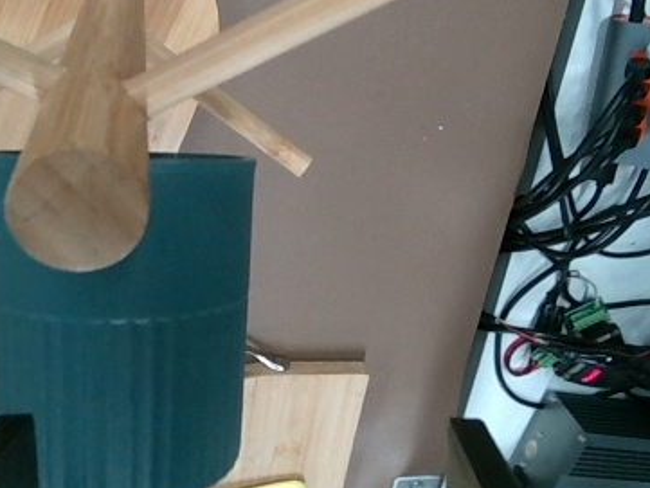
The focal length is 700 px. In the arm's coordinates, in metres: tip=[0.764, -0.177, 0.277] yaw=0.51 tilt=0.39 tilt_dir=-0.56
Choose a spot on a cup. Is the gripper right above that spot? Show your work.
Cup: pixel (128, 350)
Spot straight below the gripper: (229, 399)
Gap right in the image: about -0.023 m
Gap up in the image: about 0.026 m
Image right, in the arm's axes = (cos(yaw), sin(yaw)) = (cos(0.51), sin(0.51)) = (0.873, 0.488)
Image up, in the arm's axes = (-sin(yaw), cos(yaw)) = (-0.488, 0.873)
Move = gap right * image right + gap up * image up = -0.023 * (0.873, 0.488) + 0.026 * (-0.488, 0.873) = (-0.033, 0.011) m
Goal = tip + move = (0.764, -0.177) + (-0.033, 0.011) = (0.731, -0.166) m
Distance to move = sqrt((-0.033)^2 + 0.011^2) = 0.035 m
Lined up (within 0.02 m)? 0.035 >= 0.02, so no
